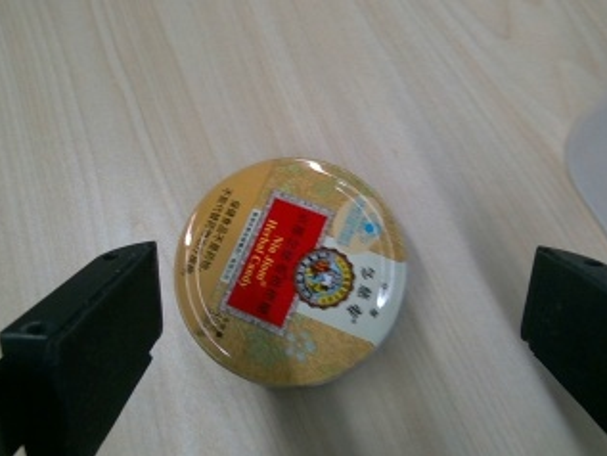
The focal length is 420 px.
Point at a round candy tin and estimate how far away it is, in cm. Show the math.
Location: (290, 267)
Edge pixels: (177, 273), (404, 273)
Size in the image = 404 − 177 = 227 px
Actual size ≈ 6.8 cm
Depth = focal length × actual size ÷ size in the image = 420 × 6.8 ÷ 227 = 12.6 cm
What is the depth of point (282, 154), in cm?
16.2
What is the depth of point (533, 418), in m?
0.130
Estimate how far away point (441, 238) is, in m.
0.148
